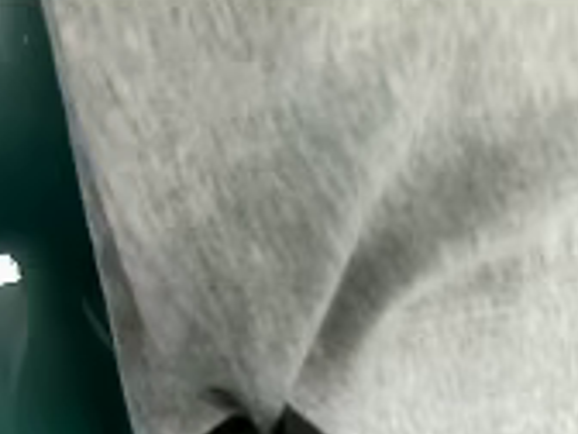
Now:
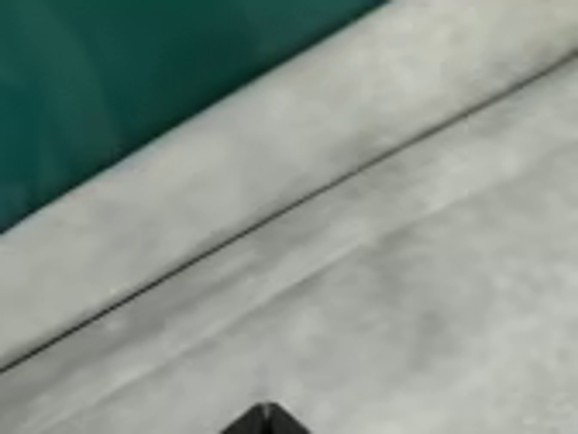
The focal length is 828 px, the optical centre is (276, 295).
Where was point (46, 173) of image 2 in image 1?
out of view
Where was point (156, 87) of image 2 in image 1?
out of view
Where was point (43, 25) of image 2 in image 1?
out of view
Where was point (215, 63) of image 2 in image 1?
out of view
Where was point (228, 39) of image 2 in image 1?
out of view
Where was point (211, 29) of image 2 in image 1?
out of view
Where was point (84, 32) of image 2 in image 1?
out of view
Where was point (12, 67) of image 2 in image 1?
out of view
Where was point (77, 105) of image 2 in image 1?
out of view
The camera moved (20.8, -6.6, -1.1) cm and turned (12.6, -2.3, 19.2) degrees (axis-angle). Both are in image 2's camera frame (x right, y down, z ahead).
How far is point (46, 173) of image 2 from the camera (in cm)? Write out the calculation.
Match in image 1: out of view, so can't triangulate
Depth by eye ≈ 19.7 cm
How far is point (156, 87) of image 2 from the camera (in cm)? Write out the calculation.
Match in image 1: out of view, so can't triangulate
Depth by eye ≈ 20.0 cm
